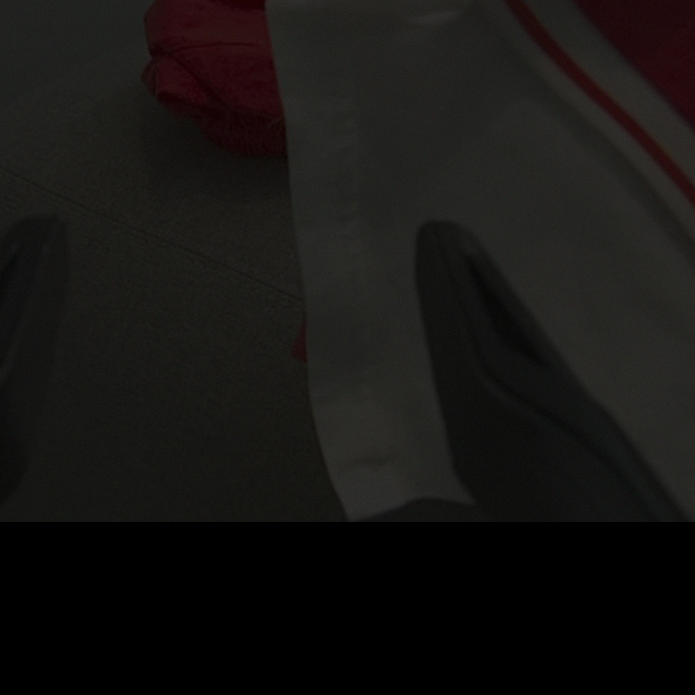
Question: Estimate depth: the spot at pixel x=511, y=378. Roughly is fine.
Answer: About 9 cm.

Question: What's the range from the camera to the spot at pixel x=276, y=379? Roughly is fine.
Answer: About 39 cm.

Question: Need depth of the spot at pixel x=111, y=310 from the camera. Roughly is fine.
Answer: About 41 cm.

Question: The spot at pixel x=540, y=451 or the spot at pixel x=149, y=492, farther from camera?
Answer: The spot at pixel x=149, y=492.

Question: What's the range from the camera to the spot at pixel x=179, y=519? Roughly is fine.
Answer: About 42 cm.

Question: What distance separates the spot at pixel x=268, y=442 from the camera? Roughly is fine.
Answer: About 39 cm.

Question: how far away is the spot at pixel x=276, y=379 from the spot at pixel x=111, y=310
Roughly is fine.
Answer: About 9 cm.

